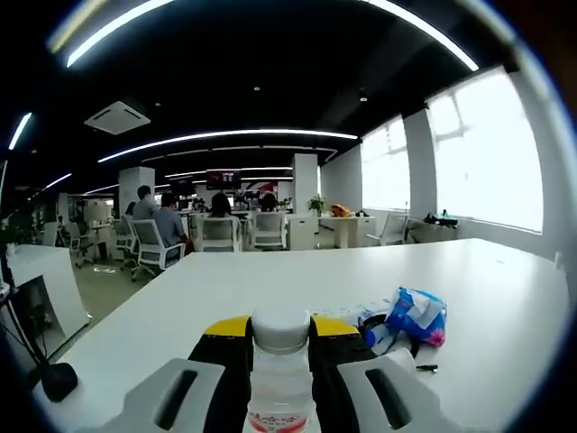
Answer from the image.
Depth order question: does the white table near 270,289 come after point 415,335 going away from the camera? yes
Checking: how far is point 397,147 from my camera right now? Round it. I'd estimate 3.3 m.
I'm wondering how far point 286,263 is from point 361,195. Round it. Just about 4.6 m.
